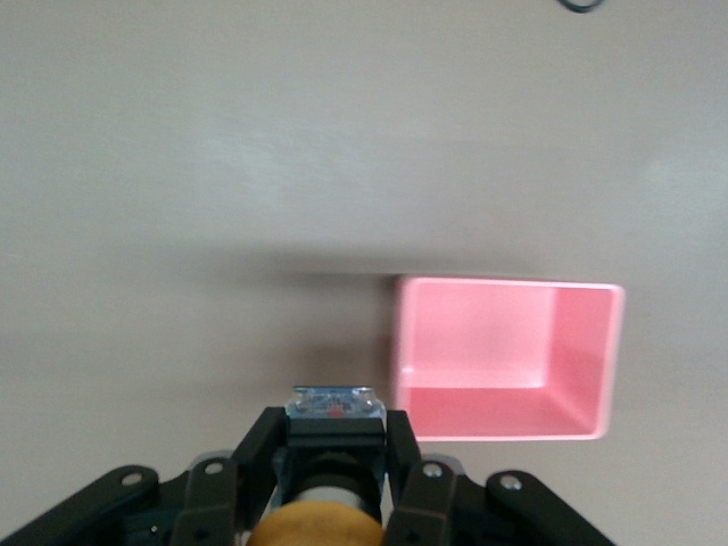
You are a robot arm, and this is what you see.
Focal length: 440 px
Which is further into the scene, the spot at (58, 147) or the spot at (522, 529)? -> The spot at (58, 147)
For the log: distance between the spot at (188, 224) and the spot at (264, 312)? -> 0.085 m
Distance of the spot at (188, 224) from the lens? -> 0.320 m
Estimate how far from the lens the spot at (216, 279) is. -> 0.327 m
What's the camera depth reading for the spot at (264, 312)? -> 0.334 m
